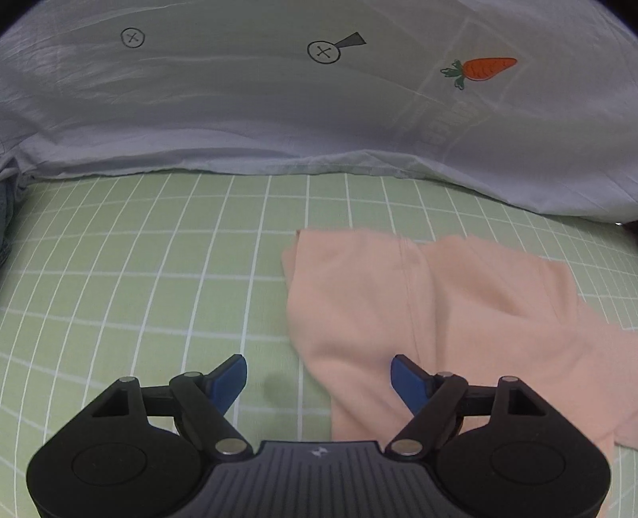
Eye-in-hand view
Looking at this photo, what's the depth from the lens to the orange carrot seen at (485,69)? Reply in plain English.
From where the picture was taken, the orange carrot seen at (485,69) is about 17.3 cm away.
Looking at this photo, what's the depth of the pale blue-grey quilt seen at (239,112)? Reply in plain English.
From where the picture was taken, the pale blue-grey quilt seen at (239,112) is about 25.4 cm away.
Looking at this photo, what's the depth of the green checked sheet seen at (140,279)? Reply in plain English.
From where the picture was taken, the green checked sheet seen at (140,279) is about 20.4 cm away.
